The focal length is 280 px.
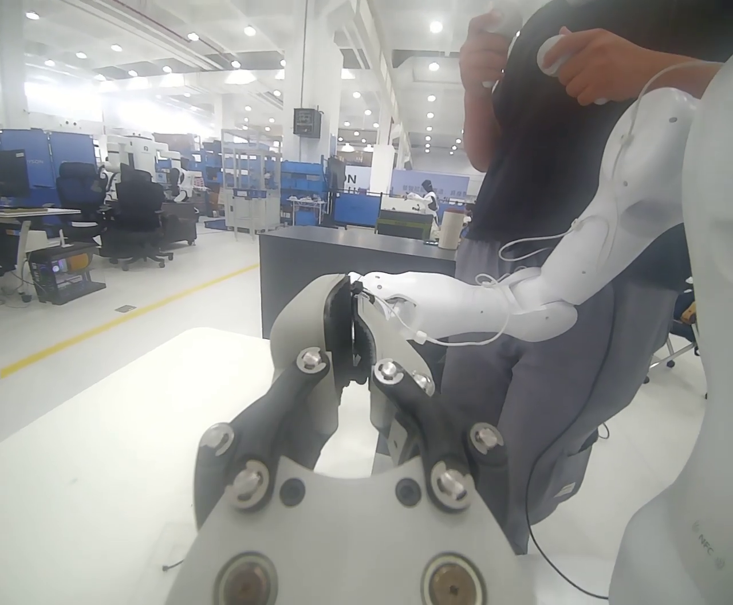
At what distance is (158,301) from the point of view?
2.461 metres

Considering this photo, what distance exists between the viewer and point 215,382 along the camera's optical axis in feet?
1.967

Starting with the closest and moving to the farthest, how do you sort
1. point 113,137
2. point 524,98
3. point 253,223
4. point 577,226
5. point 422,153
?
point 577,226
point 524,98
point 113,137
point 253,223
point 422,153

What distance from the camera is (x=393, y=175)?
6.303m

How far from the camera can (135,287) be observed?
8.958 feet

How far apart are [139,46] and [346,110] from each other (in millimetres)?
4741

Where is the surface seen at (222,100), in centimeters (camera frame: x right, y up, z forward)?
(-322.0, 485.2, 632.2)

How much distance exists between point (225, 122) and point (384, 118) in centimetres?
388.8

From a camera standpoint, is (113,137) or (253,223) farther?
(253,223)

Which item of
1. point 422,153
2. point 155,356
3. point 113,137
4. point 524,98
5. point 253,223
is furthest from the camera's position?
point 422,153

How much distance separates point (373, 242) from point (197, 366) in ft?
2.342

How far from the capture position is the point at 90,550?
28.9 cm

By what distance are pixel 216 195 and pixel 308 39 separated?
4079mm

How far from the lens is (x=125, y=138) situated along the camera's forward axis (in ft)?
11.497

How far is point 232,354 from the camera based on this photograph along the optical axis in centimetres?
70.7

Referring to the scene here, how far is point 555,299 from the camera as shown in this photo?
0.414 metres

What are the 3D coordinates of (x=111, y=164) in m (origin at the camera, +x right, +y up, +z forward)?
(-3.282, 1.841, 3.441)

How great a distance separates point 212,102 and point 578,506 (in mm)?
9036

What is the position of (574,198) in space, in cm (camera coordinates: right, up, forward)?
(34.1, 16.2, 41.1)

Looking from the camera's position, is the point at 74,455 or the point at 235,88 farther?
the point at 235,88

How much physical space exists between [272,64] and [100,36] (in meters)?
3.551

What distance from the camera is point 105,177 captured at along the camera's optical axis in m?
3.535
